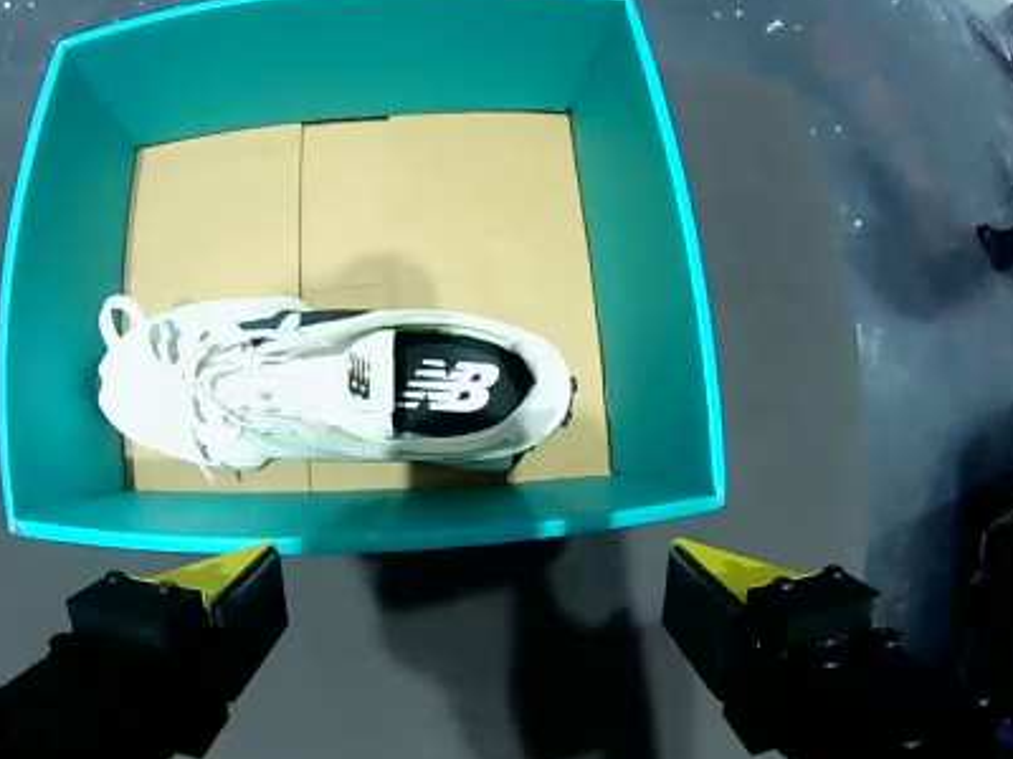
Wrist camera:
[INFO] the white shoe at (325, 385) aperture needed: 3.0 in
[INFO] the white shoe at (325, 385) depth value: 10.0 in
